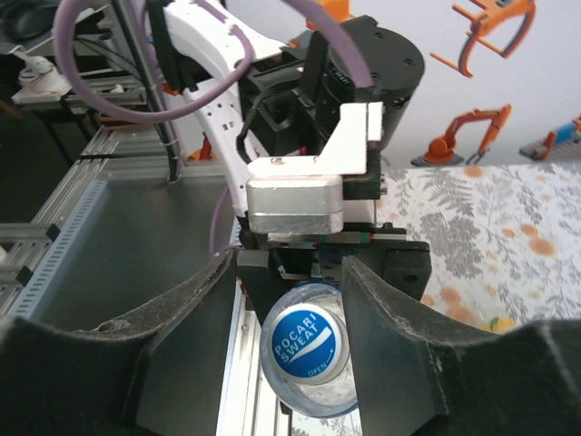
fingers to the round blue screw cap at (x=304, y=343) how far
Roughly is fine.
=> 3 cm in a straight line.
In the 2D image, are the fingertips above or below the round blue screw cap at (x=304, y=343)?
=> In the 2D image, the fingertips are above the round blue screw cap at (x=304, y=343).
